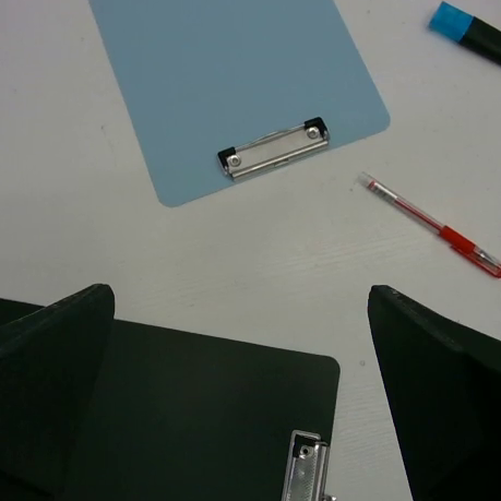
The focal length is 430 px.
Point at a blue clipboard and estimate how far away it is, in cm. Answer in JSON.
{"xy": [231, 78], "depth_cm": 38.6}
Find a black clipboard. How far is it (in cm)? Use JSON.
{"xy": [199, 415], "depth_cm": 32.8}
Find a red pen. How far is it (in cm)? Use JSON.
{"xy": [436, 226], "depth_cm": 35.7}
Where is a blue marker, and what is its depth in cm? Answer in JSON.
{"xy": [486, 40], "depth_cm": 37.9}
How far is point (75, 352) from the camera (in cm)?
12.0
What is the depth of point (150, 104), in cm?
38.0
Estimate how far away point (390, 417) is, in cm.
33.1
